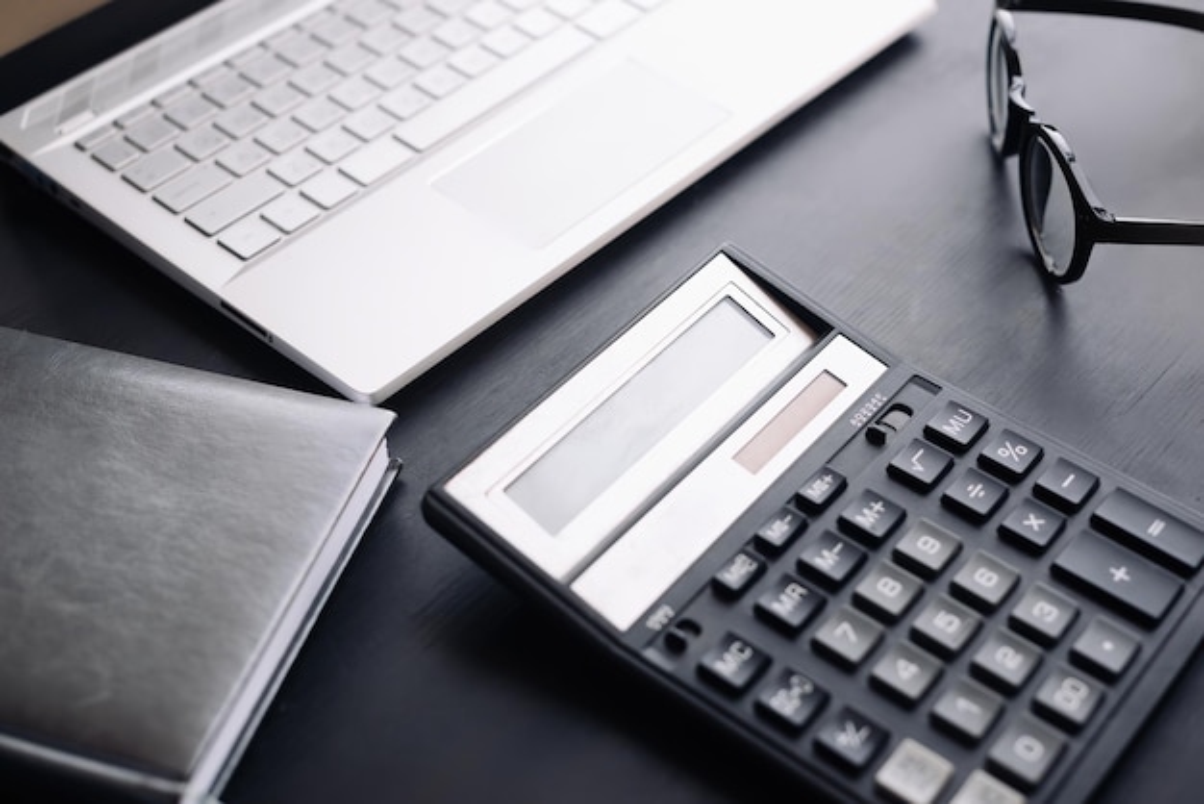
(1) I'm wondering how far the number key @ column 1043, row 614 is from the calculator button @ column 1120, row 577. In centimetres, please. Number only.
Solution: 1.9
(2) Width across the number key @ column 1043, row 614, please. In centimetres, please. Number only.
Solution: 1.2
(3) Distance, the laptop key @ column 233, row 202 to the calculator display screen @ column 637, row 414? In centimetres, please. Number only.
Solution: 12.2
